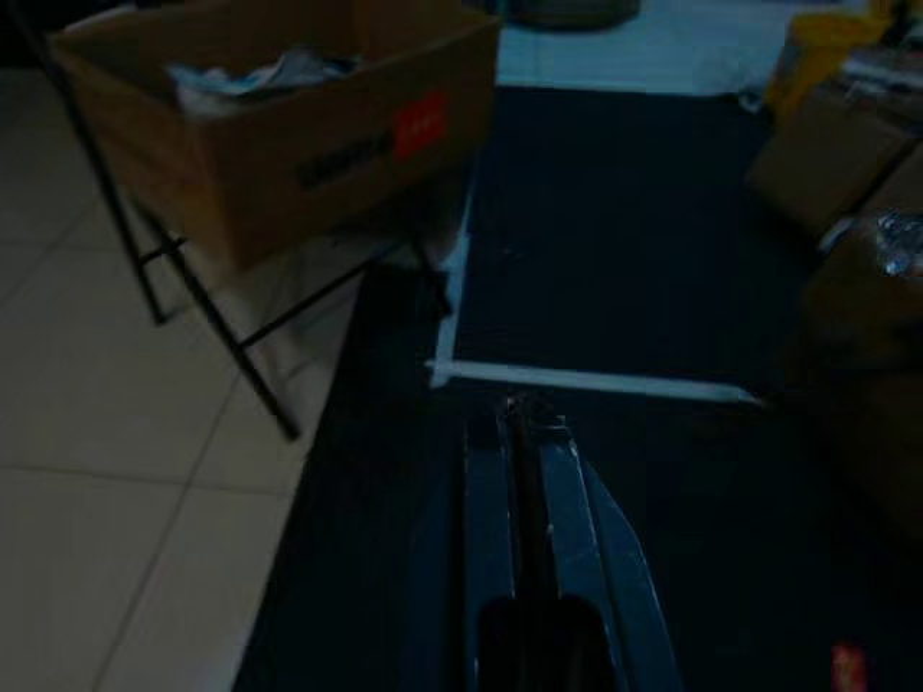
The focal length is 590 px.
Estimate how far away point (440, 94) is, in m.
0.753
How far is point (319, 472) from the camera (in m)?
0.928
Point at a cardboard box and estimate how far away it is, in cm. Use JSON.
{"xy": [261, 179], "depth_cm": 61.9}
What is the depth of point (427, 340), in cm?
112.4
